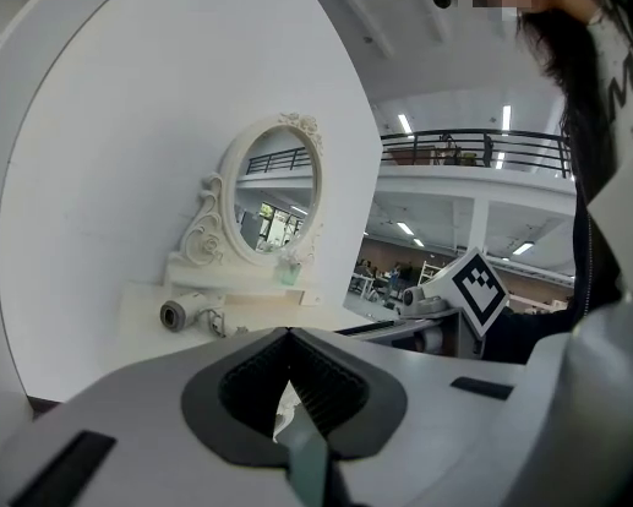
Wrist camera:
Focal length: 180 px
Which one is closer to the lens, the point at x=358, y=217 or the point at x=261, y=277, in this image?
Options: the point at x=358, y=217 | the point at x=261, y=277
the point at x=261, y=277
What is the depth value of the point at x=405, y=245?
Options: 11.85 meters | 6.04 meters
6.04 meters
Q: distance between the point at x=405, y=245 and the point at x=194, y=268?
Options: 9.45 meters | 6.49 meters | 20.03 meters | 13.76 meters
6.49 meters
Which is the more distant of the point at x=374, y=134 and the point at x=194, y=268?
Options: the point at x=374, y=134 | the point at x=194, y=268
the point at x=374, y=134
